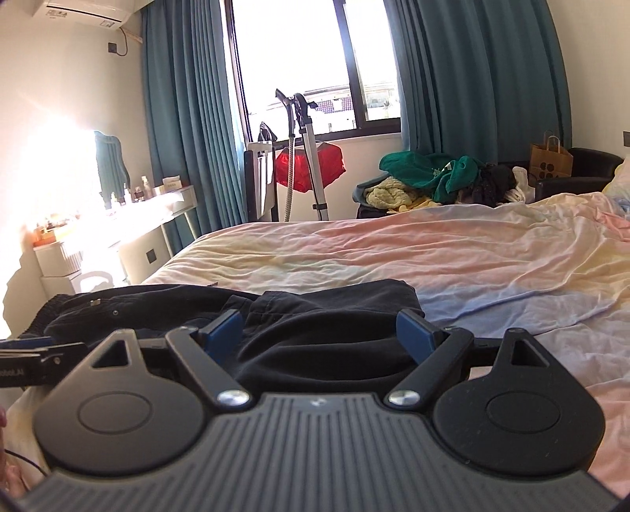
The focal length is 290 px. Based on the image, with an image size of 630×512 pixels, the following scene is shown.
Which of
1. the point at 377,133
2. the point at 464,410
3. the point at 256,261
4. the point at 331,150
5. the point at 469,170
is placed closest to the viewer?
the point at 464,410

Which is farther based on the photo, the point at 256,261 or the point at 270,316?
the point at 256,261

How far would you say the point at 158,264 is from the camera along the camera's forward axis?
6.749 feet

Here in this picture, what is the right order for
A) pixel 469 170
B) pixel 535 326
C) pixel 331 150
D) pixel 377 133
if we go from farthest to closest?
1. pixel 377 133
2. pixel 331 150
3. pixel 469 170
4. pixel 535 326

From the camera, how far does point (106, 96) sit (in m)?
1.476

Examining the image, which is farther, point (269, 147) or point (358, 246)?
point (269, 147)

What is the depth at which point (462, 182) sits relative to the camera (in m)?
1.356

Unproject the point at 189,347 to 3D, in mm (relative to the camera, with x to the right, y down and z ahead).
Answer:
(-39, 31, 78)

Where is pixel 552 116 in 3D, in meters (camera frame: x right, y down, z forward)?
(1.643, -0.904, 1.444)

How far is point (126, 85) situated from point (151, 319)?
2.193 meters

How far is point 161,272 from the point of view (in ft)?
2.281

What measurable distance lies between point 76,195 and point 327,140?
169.0 centimetres

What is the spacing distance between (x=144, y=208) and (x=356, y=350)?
1.641 metres

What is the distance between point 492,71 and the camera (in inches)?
56.90

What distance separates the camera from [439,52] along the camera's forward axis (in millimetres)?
1465

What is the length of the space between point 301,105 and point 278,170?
479 millimetres

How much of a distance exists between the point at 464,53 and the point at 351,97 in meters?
0.872

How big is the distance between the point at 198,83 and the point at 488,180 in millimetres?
1999

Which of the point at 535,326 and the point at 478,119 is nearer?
the point at 535,326

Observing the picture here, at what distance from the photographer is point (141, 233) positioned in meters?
1.458

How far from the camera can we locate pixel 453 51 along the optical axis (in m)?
1.446

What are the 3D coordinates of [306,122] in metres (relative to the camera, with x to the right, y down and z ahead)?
(-0.066, -0.572, 1.300)

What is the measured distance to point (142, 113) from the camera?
186.8 centimetres
